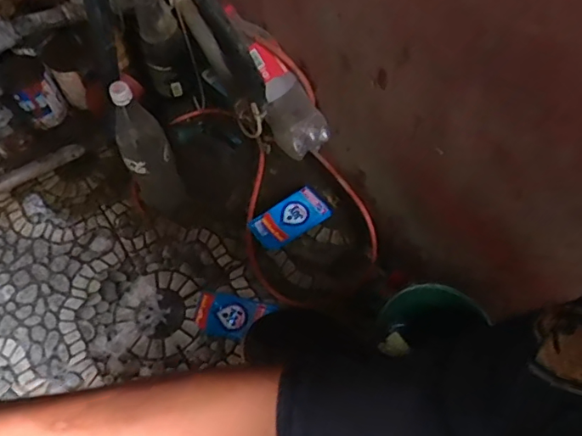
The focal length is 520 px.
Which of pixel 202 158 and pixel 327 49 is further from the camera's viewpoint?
pixel 202 158

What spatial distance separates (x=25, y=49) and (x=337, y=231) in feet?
2.535

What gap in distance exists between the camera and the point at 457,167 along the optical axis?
0.661m

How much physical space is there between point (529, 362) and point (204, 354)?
72.8 cm

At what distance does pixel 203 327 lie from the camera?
93.4 centimetres

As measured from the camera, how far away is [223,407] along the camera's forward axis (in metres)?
0.355

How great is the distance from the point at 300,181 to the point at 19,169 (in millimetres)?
585

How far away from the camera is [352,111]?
2.761 ft

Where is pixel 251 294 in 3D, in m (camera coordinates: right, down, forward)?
(-0.074, 0.143, 0.965)

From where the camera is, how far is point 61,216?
1058mm

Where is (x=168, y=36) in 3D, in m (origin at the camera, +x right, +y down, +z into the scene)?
(-0.240, -0.357, 1.020)

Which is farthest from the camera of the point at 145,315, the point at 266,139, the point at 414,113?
the point at 266,139

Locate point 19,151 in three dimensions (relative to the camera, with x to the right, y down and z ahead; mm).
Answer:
(-569, -140, 1092)

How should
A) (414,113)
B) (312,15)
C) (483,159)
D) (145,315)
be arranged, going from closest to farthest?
1. (483,159)
2. (414,113)
3. (312,15)
4. (145,315)

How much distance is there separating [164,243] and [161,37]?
40.6 centimetres

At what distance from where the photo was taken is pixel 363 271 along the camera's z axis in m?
0.985

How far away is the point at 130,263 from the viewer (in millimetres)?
1002

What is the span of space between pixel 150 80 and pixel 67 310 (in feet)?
1.676

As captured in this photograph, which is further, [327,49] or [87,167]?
[87,167]

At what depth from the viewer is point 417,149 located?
2.383 ft

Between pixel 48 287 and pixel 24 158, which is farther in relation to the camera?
pixel 24 158

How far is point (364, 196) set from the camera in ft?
3.125

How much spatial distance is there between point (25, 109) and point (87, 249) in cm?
33.4
